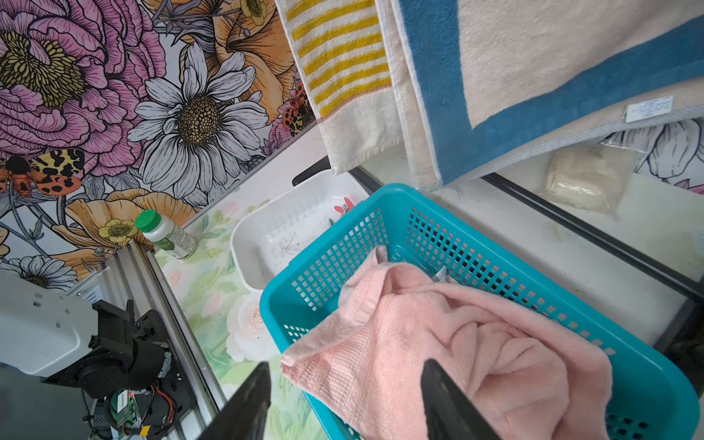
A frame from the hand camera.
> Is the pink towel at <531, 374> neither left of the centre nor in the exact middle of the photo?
yes
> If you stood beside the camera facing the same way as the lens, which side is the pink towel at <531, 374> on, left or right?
right
